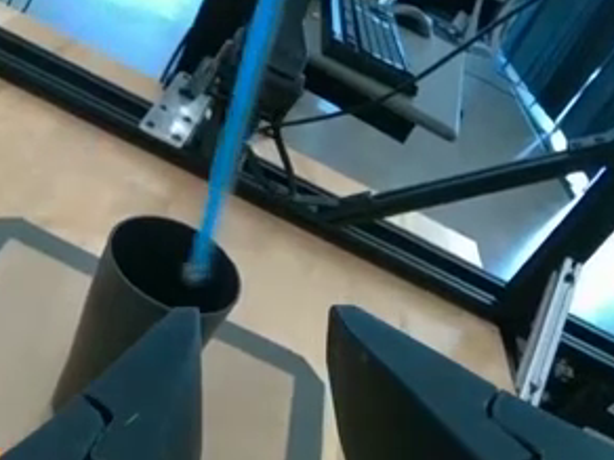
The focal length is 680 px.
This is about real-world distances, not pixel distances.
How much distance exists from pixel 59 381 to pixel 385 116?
728 millimetres

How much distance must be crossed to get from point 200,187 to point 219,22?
0.423 meters

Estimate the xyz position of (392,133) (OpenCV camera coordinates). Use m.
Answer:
(0.123, -0.147, 1.058)

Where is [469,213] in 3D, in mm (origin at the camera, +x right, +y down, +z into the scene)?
(698, -77, 3146)

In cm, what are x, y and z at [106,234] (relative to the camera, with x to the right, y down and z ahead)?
(-17.0, 0.4, 55.9)

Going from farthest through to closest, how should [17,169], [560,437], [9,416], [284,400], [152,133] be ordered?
[152,133] → [17,169] → [284,400] → [9,416] → [560,437]

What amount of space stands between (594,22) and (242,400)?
16.562 feet

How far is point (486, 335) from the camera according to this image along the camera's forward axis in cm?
74.8

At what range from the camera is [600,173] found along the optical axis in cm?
69.6

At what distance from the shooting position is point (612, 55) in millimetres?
4659

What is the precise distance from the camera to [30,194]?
54.8 cm

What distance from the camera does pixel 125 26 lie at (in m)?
3.086

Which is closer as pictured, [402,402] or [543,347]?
[402,402]

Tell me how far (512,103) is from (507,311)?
187.12 inches

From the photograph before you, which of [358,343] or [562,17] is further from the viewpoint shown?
[562,17]

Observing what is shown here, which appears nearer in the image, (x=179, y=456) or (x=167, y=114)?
(x=179, y=456)

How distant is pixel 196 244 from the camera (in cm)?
38.5

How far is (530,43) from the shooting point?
5428 millimetres

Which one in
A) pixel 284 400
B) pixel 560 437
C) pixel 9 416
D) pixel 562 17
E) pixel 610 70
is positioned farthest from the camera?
pixel 562 17

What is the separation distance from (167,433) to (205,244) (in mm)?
318

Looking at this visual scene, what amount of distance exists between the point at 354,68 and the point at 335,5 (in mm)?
204

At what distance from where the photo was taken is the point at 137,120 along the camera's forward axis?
0.704 meters

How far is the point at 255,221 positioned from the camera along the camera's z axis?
0.696 meters
